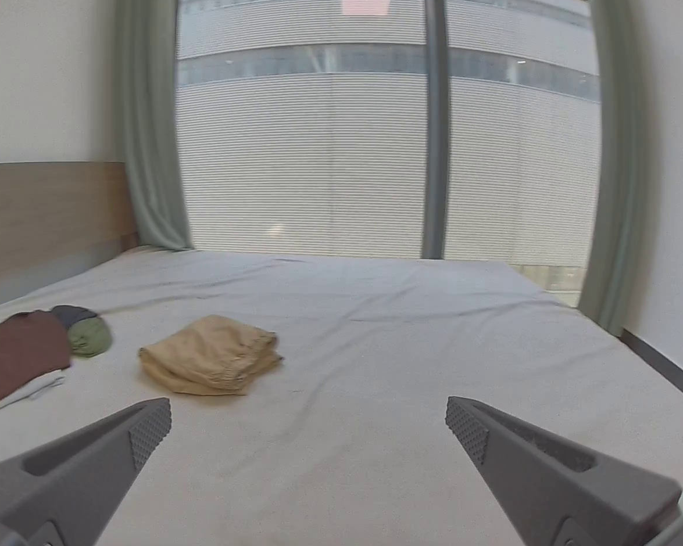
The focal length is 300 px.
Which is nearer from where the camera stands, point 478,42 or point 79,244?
point 79,244

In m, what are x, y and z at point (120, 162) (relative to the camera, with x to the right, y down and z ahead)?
(-1.157, -0.576, 1.268)

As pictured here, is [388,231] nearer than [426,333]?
No

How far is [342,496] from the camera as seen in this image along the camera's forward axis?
33.8 cm

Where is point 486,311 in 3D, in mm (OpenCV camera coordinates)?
(447, 121, 893)

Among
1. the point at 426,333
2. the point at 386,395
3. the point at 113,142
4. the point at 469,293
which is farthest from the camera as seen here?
the point at 113,142

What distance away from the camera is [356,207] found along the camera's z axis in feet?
5.16

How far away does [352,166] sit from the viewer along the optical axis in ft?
4.95

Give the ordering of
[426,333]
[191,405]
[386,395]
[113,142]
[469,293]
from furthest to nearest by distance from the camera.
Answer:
1. [113,142]
2. [469,293]
3. [426,333]
4. [386,395]
5. [191,405]

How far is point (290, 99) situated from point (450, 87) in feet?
2.64

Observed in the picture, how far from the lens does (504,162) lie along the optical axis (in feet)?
4.56

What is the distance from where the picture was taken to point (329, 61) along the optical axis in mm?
1340

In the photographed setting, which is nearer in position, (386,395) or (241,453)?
(241,453)

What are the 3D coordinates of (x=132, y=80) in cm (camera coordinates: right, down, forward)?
(-104.8, -97.8, 112.7)

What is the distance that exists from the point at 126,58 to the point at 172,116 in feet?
1.41

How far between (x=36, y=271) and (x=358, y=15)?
1923 mm

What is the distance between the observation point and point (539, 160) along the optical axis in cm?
137.6

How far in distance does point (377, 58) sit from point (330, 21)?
0.32 meters

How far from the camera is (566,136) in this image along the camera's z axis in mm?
1330

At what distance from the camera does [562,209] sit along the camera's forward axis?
143.7 cm

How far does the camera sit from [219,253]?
55.64 inches

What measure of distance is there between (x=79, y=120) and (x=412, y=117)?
1660 millimetres

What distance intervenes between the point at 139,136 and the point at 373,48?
128.6 centimetres
